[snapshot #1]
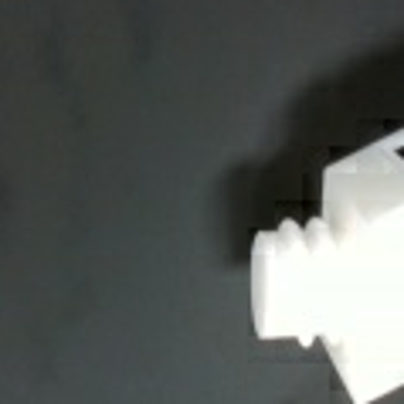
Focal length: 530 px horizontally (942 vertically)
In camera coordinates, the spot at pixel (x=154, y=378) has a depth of 8 inches.
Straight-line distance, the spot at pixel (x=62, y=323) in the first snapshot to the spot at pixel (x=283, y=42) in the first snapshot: 4 inches.
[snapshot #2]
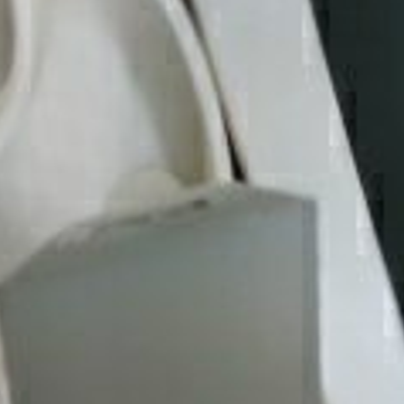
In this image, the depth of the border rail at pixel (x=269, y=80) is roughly 5 inches.
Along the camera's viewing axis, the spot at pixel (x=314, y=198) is 5 inches out.
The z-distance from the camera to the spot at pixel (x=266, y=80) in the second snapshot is 5 inches.
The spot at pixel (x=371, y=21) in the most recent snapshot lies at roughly 6 inches from the camera.
